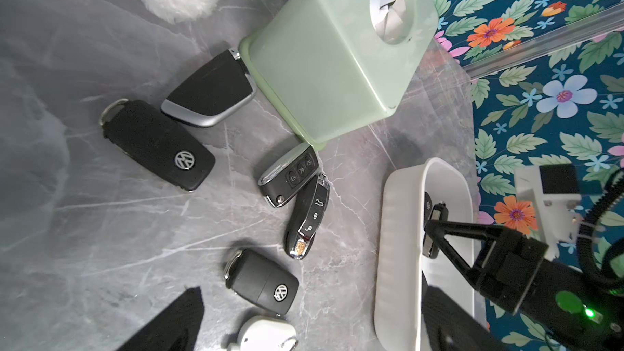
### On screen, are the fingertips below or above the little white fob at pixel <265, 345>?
In the picture, the fingertips are above the little white fob at pixel <265, 345>.

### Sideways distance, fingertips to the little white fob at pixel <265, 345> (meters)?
For the little white fob at pixel <265, 345>: 0.042 m to the left.

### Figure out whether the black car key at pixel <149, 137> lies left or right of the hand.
Left, that's it.

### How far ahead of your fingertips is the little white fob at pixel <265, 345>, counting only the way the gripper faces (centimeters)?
Approx. 4.4 cm.

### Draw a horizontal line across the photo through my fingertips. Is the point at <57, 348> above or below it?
In the photo, the point at <57, 348> is below the fingertips.

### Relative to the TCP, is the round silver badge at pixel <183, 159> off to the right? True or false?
false

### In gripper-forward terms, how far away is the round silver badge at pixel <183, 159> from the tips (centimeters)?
8.2 cm in the pointing direction.

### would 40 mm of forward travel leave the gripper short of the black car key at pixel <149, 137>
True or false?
true

